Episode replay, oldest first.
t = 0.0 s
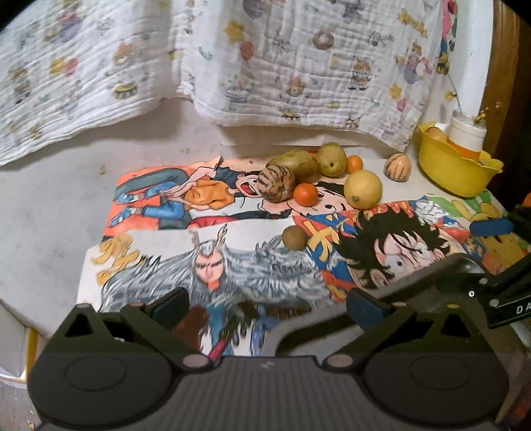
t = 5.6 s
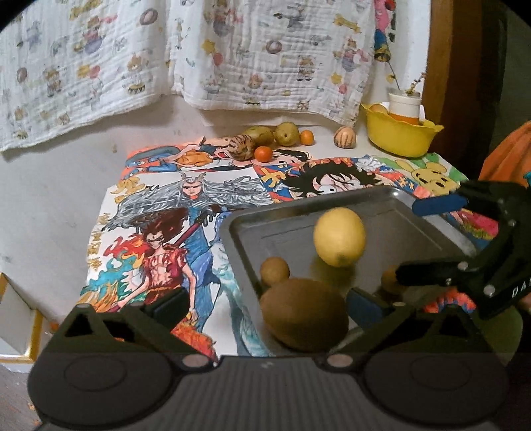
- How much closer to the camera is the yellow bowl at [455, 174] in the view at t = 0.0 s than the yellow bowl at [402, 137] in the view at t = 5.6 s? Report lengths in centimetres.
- 11.5cm
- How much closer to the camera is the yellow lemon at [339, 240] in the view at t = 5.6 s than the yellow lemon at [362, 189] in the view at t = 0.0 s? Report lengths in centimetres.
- 9.0cm
